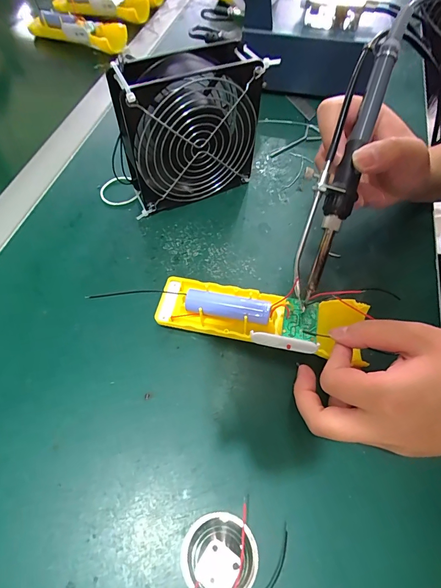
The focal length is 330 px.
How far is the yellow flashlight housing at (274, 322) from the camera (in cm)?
26.1
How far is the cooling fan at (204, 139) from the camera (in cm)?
30.6
